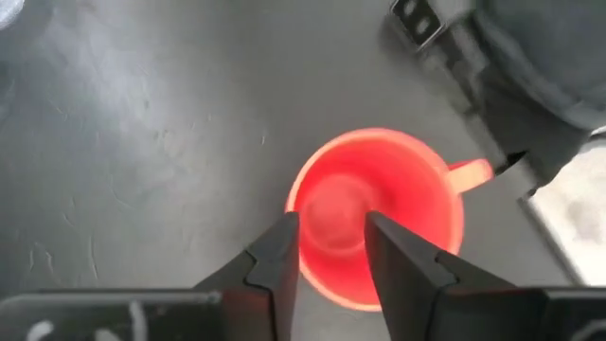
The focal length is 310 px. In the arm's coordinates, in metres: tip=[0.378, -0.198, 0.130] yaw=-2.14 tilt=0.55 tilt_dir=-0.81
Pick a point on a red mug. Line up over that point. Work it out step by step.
Red mug: pixel (417, 208)
Going straight down, the gripper lands at: (295, 229)
Offset right in the picture ≈ 0.068 m
Offset up in the picture ≈ 0.012 m
Picture right, in the arm's axes = (cos(yaw), sin(yaw)) = (cos(-2.14), sin(-2.14)) = (-0.539, -0.842)
Picture up, in the arm's axes = (-sin(yaw), cos(yaw)) = (0.842, -0.539)
Move = offset right · picture right + offset up · picture up = 0.068 · (-0.539, -0.842) + 0.012 · (0.842, -0.539) = (-0.027, -0.064) m
Goal = tip + move = (0.378, -0.198) + (-0.027, -0.064) = (0.351, -0.262) m
Length of the move = √((-0.027)² + (-0.064)²) = 0.069 m
Lined up to begin with (within 0.02 m)? 0.069 ≥ 0.02, so no
